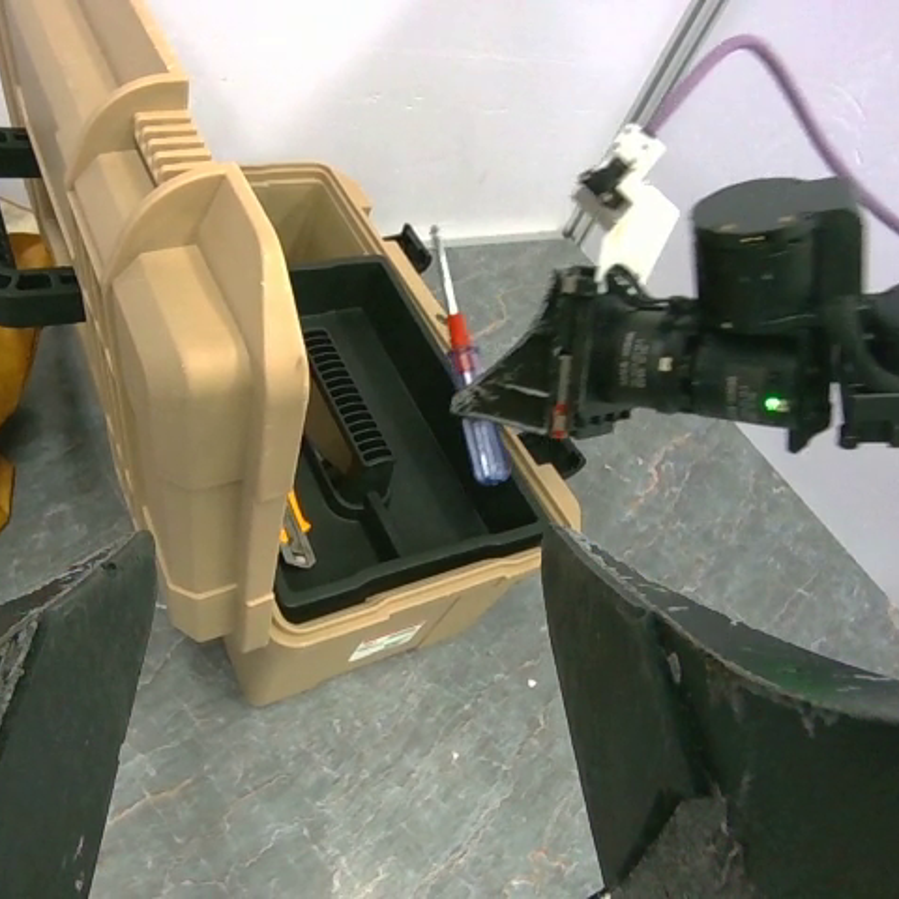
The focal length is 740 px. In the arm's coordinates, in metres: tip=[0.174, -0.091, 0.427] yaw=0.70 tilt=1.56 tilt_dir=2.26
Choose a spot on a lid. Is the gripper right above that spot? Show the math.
Lid: at (193, 347)
Going straight down, the gripper lands at: (193, 890)
Error right in the picture ≈ -0.039 m
Error up in the picture ≈ 0.078 m
Picture right, in the arm's axes = (cos(yaw), sin(yaw)) = (cos(0.70), sin(0.70)) = (0.765, 0.644)
Picture up, in the arm's axes = (-sin(yaw), cos(yaw)) = (-0.644, 0.765)
Move = error right * picture right + error up * picture up = -0.039 * (0.765, 0.644) + 0.078 * (-0.644, 0.765) = (-0.080, 0.035) m
Target = tip + move = (0.174, -0.091) + (-0.080, 0.035) = (0.094, -0.056) m
Length of the move = sqrt((-0.080)^2 + 0.035^2) = 0.087 m
Lined up (within 0.02 m)? 0.087 >= 0.02, so no
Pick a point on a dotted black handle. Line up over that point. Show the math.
Dotted black handle: at (12, 298)
Going straight down, the gripper lands at: (193, 890)
Error right in the picture ≈ -0.128 m
Error up in the picture ≈ 0.185 m
Picture right, in the arm's axes = (cos(yaw), sin(yaw)) = (cos(0.70), sin(0.70)) = (0.765, 0.644)
Picture up, in the arm's axes = (-sin(yaw), cos(yaw)) = (-0.644, 0.765)
Move = error right * picture right + error up * picture up = -0.128 * (0.765, 0.644) + 0.185 * (-0.644, 0.765) = (-0.217, 0.059) m
Target = tip + move = (0.174, -0.091) + (-0.217, 0.059) = (-0.043, -0.032) m
Length of the move = sqrt((-0.217)^2 + 0.059^2) = 0.225 m
Already lined up (within 0.02 m)? 0.225 >= 0.02, so no
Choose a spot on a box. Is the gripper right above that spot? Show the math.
Box: at (257, 319)
Going straight down, the gripper lands at: (193, 890)
Error right in the picture ≈ -0.022 m, ignoring height (the point only appears right of the landing spot because of the viewpoint)
Error up in the picture ≈ 0.080 m
Picture right, in the arm's axes = (cos(yaw), sin(yaw)) = (cos(0.70), sin(0.70)) = (0.765, 0.644)
Picture up, in the arm's axes = (-sin(yaw), cos(yaw)) = (-0.644, 0.765)
Move = error right * picture right + error up * picture up = -0.022 * (0.765, 0.644) + 0.080 * (-0.644, 0.765) = (-0.068, 0.047) m
Target = tip + move = (0.174, -0.091) + (-0.068, 0.047) = (0.106, -0.044) m
Length of the move = sqrt((-0.068)^2 + 0.047^2) = 0.083 m
Lined up (within 0.02 m)? 0.083 >= 0.02, so no
